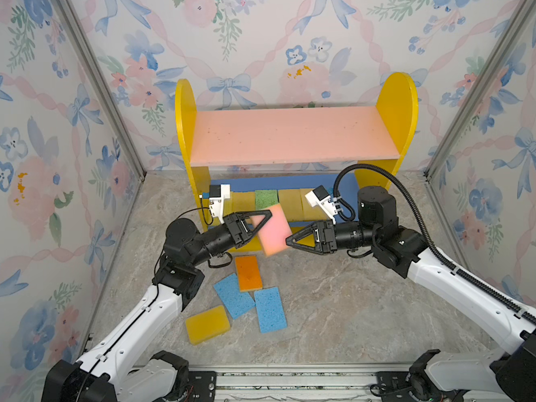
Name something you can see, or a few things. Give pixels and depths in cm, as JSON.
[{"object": "aluminium mounting rail frame", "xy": [243, 392], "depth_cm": 75.7}, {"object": "thick yellow sponge front", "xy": [203, 326], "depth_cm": 84.2}]
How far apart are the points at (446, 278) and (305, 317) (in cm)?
46.6
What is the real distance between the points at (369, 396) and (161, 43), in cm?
110.0
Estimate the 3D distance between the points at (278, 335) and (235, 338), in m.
0.120
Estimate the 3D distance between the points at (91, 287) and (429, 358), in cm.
94.7
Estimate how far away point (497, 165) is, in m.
0.910
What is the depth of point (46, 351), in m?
0.742
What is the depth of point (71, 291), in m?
0.828
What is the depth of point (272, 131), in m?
0.759
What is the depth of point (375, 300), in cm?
90.1
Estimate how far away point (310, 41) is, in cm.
88.7
